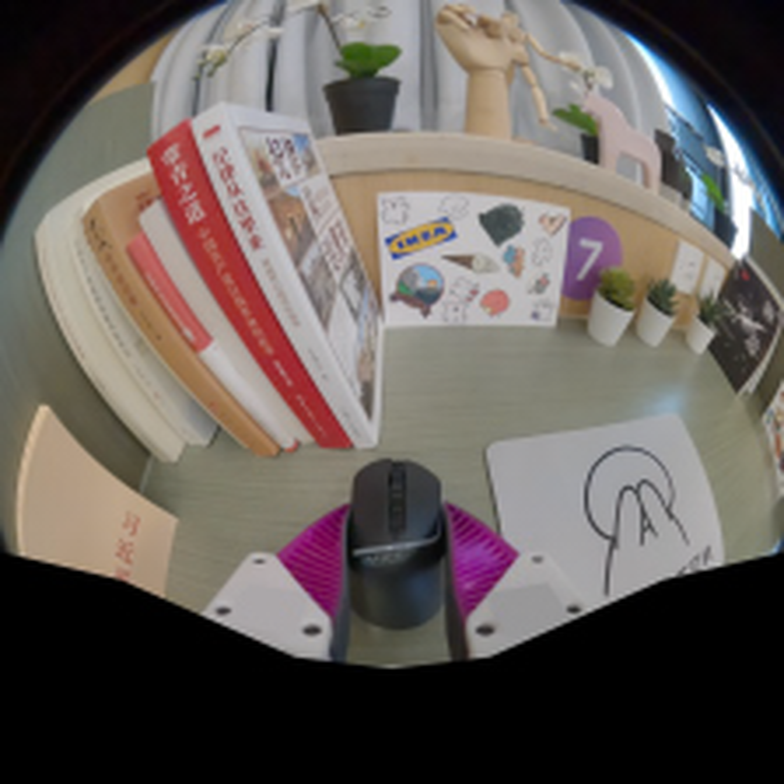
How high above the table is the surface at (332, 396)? 6.2 cm
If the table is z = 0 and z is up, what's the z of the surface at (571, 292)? 3.6 cm
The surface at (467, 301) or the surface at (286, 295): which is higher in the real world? the surface at (286, 295)
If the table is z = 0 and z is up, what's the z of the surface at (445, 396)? 0.0 cm
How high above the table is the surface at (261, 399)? 5.9 cm
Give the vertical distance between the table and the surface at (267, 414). 4.5 cm
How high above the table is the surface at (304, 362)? 9.1 cm
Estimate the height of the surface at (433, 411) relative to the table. 0.0 cm
